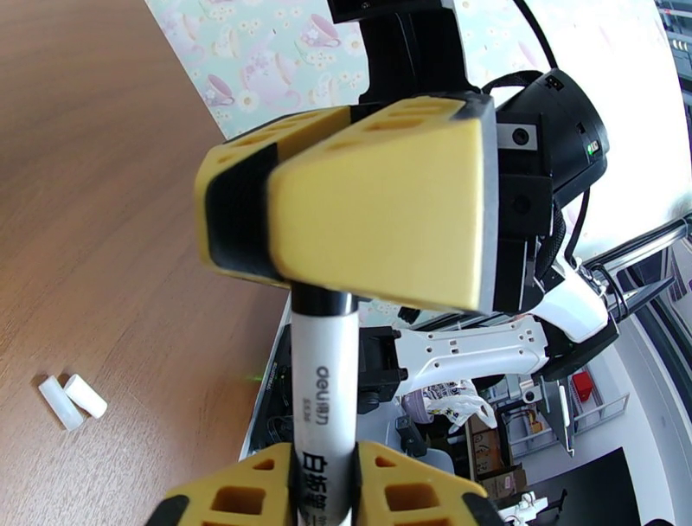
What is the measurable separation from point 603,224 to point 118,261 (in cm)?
83.1

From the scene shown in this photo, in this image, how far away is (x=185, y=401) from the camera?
288 mm

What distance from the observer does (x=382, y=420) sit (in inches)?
28.02

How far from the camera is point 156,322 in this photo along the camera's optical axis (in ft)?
0.956

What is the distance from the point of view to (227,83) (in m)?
0.534

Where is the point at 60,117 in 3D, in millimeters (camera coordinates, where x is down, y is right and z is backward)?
(-142, -240, -232)

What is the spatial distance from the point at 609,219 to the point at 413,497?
0.793 metres

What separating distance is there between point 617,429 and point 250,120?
386.7 cm

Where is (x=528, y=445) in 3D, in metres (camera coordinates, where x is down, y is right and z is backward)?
(1.661, 1.966, -2.844)

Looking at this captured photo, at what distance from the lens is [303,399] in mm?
75

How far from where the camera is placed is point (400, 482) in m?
0.068

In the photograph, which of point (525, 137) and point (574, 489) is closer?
point (525, 137)

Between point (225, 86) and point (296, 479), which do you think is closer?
point (296, 479)

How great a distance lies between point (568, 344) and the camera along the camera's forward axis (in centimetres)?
35.1

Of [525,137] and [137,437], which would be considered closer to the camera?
[525,137]

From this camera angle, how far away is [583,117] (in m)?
0.132

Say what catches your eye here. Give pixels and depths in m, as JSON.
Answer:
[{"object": "black pen cap", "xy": [321, 301], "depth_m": 0.071}]

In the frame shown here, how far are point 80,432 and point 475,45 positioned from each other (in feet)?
2.269
